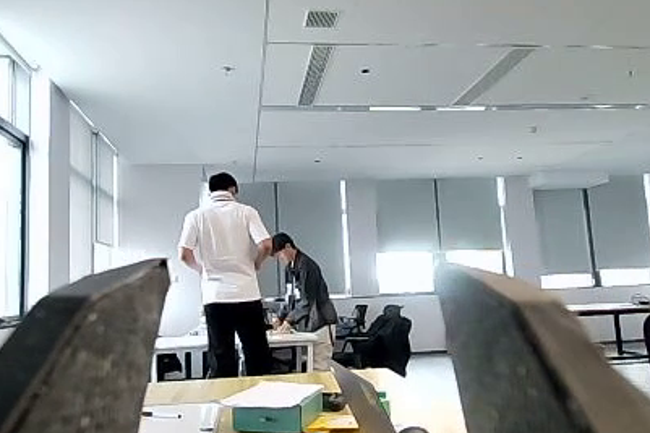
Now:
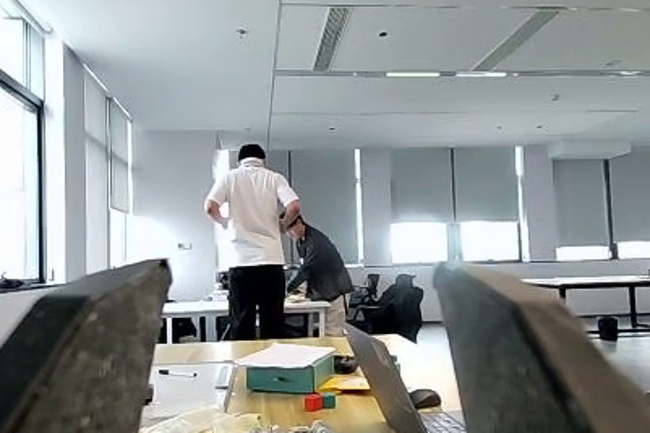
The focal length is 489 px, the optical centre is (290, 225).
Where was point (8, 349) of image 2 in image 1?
on the gripper
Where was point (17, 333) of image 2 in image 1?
on the gripper
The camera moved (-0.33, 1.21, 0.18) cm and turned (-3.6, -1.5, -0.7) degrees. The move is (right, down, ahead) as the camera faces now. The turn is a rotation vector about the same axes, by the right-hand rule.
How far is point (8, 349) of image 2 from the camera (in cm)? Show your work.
Match in image 1: it moves with the camera, so can't triangulate
Depth by eye: about 6.2 cm
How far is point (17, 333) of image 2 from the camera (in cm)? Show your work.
Match in image 1: it moves with the camera, so can't triangulate
Depth by eye: about 6.4 cm
